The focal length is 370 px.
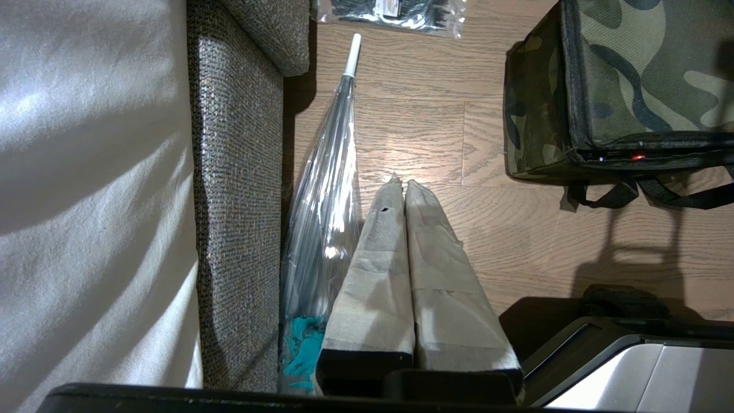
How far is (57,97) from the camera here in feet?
0.483

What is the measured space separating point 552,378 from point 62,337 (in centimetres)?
39.0

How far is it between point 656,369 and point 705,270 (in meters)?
0.377

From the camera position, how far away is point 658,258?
579 millimetres

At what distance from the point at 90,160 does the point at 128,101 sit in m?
0.042

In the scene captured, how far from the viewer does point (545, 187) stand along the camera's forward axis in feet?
1.908

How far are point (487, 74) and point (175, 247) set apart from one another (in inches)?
20.81

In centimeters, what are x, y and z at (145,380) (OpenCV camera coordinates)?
(-12.1, 9.2, 20.3)

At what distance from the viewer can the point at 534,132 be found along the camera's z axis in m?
0.466

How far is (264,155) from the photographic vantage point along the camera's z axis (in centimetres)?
39.3

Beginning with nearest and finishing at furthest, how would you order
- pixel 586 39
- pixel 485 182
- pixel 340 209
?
pixel 586 39 < pixel 340 209 < pixel 485 182

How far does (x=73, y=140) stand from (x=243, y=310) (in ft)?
0.747

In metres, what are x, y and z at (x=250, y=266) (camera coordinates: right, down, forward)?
(-0.110, 0.051, 0.356)

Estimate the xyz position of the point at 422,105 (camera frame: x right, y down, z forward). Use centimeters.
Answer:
(9.2, -17.2, 58.9)

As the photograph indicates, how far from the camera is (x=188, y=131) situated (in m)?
0.257

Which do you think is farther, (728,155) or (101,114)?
(728,155)

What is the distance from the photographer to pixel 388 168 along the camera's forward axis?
0.592m

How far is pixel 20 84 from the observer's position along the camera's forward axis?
0.436 feet

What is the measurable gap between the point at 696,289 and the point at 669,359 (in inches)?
14.07

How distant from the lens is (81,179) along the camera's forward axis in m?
0.160

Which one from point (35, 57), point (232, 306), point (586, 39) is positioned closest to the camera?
point (35, 57)

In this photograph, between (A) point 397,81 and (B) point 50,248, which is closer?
(B) point 50,248

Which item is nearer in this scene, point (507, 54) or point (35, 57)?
point (35, 57)
